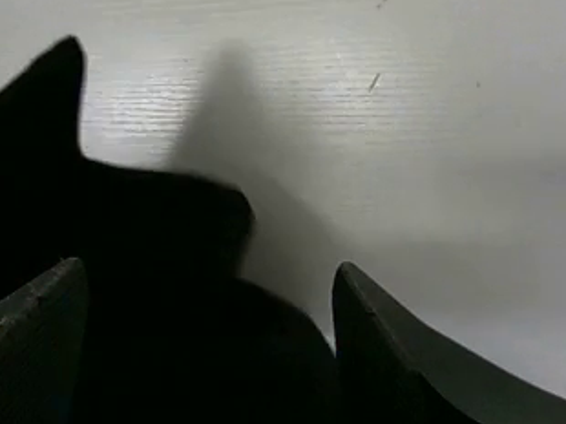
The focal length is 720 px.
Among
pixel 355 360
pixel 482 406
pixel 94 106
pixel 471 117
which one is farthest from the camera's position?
pixel 94 106

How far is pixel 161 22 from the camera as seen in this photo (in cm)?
37.1

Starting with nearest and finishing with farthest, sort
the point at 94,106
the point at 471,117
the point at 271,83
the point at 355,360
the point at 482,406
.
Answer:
1. the point at 482,406
2. the point at 355,360
3. the point at 471,117
4. the point at 271,83
5. the point at 94,106

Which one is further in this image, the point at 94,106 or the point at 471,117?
the point at 94,106

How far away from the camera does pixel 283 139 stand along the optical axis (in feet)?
1.178

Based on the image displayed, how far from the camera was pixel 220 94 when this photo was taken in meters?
0.366

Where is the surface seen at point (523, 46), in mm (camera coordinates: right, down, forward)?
(104, -72, 317)

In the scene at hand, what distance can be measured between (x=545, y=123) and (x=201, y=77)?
16.7 centimetres

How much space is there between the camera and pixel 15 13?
15.69 inches

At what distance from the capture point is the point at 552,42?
0.313 metres

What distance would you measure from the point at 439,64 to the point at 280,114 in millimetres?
80

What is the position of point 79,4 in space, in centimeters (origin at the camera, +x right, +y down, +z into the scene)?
(-11.2, -11.4, 38.4)

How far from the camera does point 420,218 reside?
0.344 metres

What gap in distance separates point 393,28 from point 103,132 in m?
0.167

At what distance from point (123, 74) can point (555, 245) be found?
233mm

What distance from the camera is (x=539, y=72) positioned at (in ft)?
1.039

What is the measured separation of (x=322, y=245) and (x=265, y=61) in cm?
9.6

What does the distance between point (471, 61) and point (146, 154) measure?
0.570 ft

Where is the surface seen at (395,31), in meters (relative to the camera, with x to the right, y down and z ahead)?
(0.052, -0.084, 0.333)

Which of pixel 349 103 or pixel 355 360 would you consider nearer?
pixel 355 360

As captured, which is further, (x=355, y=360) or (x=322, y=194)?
(x=322, y=194)

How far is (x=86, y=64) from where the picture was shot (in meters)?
0.388

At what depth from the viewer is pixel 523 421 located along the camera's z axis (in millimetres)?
73
